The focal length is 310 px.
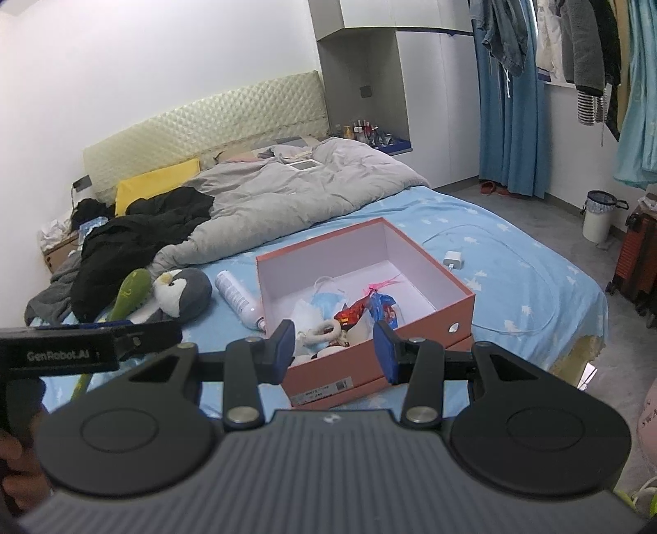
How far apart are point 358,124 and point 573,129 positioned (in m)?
1.600

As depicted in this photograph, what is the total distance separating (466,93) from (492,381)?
95.87 inches

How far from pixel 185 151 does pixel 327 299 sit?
1741 millimetres

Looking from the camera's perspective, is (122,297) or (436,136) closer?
(122,297)

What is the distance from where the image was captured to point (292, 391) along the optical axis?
38.1 cm

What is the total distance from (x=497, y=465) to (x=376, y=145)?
2.102 m

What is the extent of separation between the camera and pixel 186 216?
0.979 meters

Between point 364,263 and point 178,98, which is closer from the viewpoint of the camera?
point 364,263

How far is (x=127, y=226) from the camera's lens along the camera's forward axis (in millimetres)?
804

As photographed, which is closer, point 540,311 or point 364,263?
point 540,311

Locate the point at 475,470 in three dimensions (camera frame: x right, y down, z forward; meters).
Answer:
(0.024, 0.037, 0.038)

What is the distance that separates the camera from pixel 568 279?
1.754 feet

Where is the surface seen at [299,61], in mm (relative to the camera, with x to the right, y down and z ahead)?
(-245, -1402, 1896)

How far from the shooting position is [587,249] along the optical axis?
141.7 centimetres

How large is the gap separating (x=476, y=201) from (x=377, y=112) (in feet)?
3.338

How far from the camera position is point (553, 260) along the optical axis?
60.9cm

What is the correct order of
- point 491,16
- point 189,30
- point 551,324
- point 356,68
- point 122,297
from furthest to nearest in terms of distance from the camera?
point 356,68
point 189,30
point 491,16
point 122,297
point 551,324

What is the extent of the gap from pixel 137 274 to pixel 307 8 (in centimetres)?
219.4

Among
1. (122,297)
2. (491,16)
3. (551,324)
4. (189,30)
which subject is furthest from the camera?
(189,30)

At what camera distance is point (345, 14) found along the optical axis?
1.371 m

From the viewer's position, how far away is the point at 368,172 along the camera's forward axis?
1178mm

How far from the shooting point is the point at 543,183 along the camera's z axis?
1846 mm

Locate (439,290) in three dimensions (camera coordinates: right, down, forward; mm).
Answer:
(188, 64, 515)
